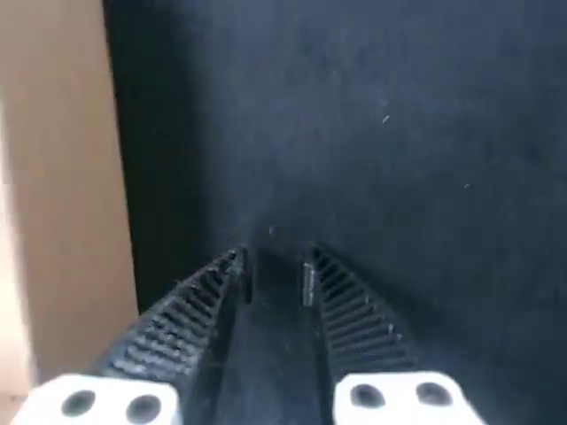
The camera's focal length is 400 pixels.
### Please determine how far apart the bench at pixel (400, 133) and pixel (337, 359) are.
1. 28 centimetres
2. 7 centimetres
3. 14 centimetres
2. 7 centimetres

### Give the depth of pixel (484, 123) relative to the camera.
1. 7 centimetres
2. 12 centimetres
2. 12 centimetres

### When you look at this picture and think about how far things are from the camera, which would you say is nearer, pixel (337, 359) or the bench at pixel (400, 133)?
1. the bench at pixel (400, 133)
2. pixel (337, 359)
2. pixel (337, 359)

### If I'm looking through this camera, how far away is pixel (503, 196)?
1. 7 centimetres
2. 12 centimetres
2. 12 centimetres

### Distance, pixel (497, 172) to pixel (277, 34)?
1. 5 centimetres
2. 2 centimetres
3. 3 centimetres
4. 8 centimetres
4. 8 centimetres

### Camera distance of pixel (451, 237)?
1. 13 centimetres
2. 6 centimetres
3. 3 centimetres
1. 13 centimetres

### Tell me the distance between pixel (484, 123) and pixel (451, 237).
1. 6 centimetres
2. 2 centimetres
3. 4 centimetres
3. 4 centimetres

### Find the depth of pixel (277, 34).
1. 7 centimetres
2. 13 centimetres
2. 13 centimetres

